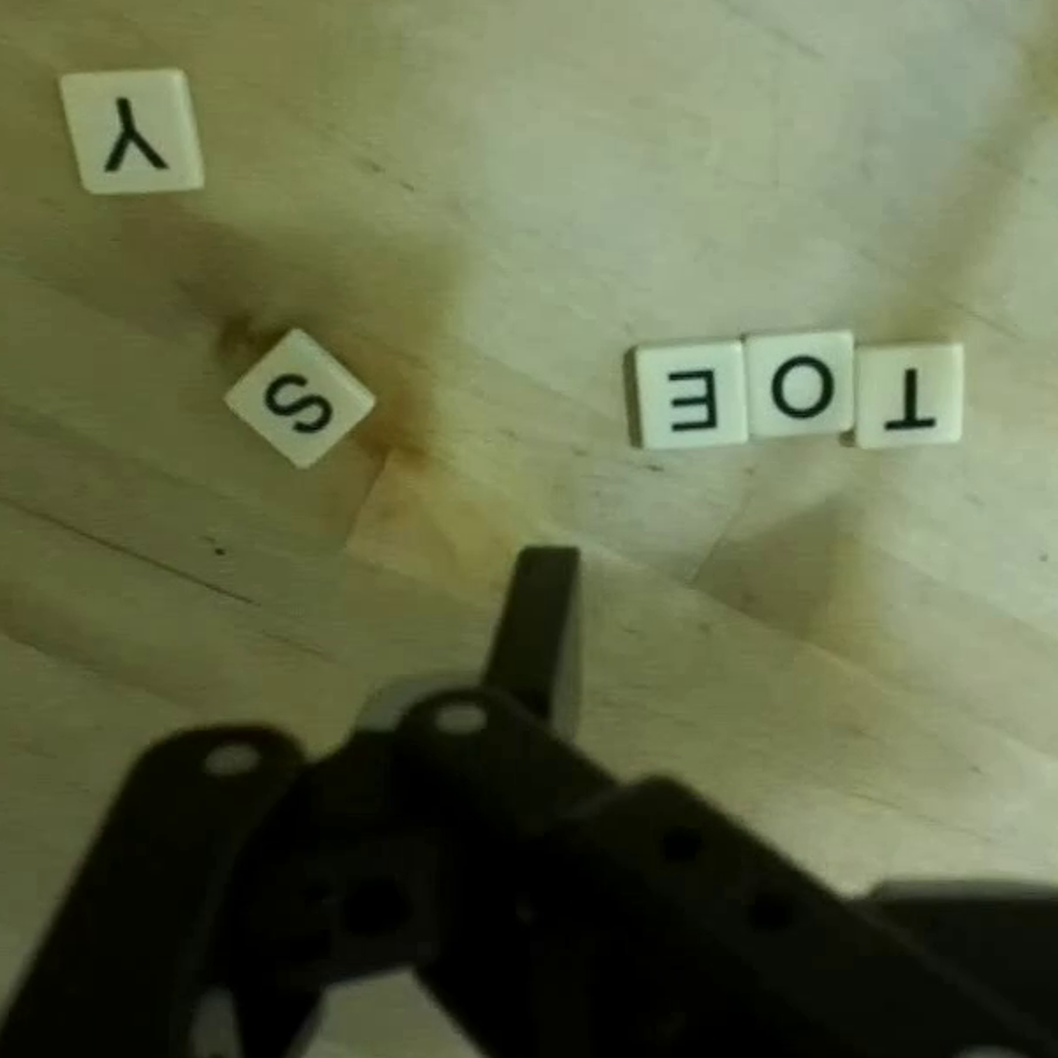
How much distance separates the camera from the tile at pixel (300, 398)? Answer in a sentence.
The tile at pixel (300, 398) sits about 22.1 centimeters away.

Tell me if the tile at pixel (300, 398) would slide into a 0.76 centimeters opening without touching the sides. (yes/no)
No

